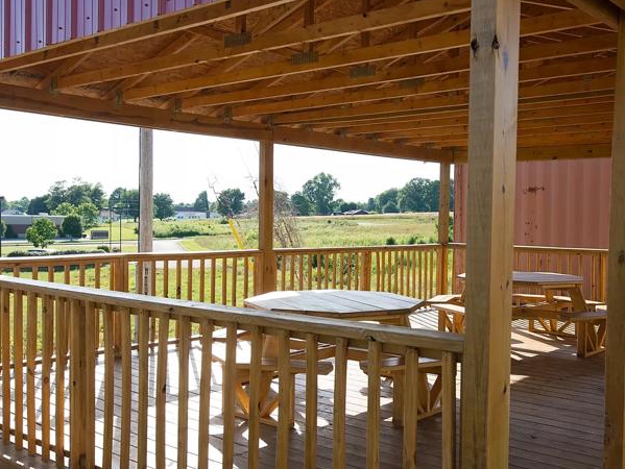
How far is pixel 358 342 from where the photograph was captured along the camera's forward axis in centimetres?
224

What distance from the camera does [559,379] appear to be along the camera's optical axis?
5.21 meters

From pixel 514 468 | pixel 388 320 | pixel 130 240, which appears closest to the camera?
pixel 514 468

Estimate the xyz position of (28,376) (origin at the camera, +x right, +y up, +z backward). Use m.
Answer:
(-1.49, -0.75, -3.60)

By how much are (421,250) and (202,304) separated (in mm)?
6188

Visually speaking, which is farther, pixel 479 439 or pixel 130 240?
pixel 130 240

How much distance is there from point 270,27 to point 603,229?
625cm

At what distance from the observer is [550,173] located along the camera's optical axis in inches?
377

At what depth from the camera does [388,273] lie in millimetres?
7848

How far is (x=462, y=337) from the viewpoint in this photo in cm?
198

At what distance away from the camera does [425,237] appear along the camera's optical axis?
26.8m

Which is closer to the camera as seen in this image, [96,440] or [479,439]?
[479,439]

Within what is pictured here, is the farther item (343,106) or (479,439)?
(343,106)

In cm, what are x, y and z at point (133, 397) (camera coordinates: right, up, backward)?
(-121, -111, -459)

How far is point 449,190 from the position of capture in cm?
925

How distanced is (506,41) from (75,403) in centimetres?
263

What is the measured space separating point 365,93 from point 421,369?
2.64 metres

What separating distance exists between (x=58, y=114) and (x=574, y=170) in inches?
273

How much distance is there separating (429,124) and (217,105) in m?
2.22

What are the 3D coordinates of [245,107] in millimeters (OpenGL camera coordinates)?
(-624, 1198, -6350)

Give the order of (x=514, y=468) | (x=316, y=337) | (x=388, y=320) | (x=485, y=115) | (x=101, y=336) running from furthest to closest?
(x=101, y=336)
(x=388, y=320)
(x=514, y=468)
(x=316, y=337)
(x=485, y=115)

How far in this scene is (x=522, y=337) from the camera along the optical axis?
6982 mm

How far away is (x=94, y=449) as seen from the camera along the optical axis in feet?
11.0
